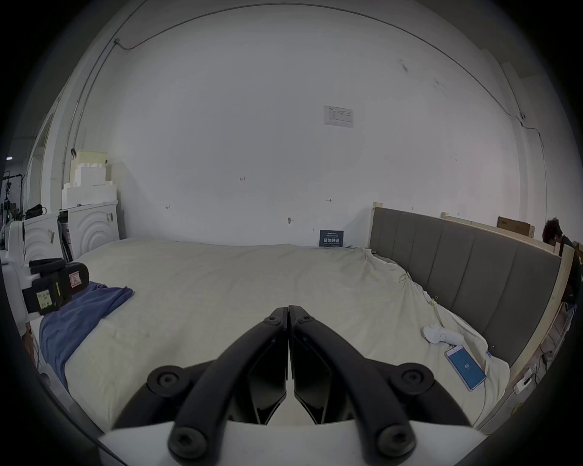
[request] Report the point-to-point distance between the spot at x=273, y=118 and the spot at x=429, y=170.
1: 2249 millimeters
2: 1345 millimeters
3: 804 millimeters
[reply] 2
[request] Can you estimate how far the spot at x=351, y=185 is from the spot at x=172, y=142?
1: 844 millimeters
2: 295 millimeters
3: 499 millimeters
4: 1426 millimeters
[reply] 4
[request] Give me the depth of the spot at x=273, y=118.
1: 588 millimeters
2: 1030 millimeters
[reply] 2
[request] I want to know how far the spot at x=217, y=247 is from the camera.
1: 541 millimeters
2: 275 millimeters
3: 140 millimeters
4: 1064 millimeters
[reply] 4
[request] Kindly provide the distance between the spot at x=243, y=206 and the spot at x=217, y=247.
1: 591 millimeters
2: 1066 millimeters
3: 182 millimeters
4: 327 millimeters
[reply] 4
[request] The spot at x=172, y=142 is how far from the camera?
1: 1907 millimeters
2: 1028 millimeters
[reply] 2
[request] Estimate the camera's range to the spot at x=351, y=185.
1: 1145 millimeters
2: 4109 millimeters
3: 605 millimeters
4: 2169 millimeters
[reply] 1
